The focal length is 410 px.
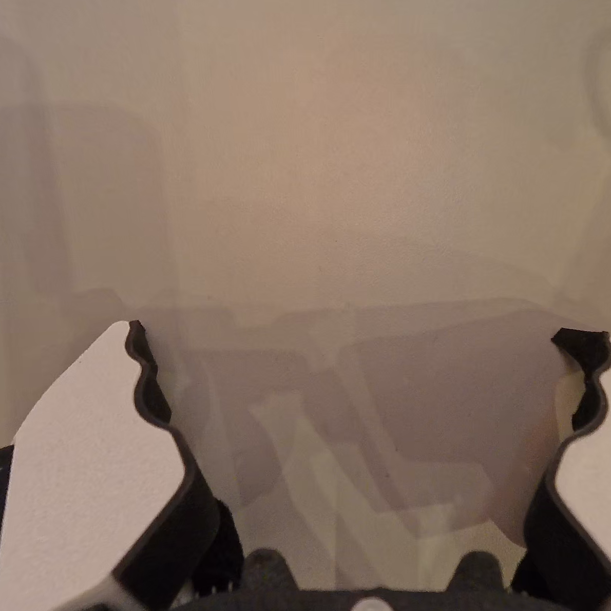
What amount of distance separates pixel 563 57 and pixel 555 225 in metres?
0.062

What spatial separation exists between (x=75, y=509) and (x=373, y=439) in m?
0.080

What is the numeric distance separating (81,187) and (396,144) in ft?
0.350

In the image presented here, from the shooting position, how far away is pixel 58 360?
14.5 cm

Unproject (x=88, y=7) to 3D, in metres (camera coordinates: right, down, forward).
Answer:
(-0.073, -0.102, 0.171)

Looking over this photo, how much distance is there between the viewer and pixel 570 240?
0.128 meters

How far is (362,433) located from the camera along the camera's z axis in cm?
12.5

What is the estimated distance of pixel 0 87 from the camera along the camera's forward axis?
16.8 cm

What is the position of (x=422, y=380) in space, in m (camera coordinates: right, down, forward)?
(0.038, 0.025, 0.126)

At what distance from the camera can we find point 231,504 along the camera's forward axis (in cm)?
12.7

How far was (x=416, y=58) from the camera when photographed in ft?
0.490

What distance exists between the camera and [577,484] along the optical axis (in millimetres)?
61

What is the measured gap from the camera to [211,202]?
0.149 meters

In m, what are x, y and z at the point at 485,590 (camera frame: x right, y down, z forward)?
(0.024, 0.039, 0.049)

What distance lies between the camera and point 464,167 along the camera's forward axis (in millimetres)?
139
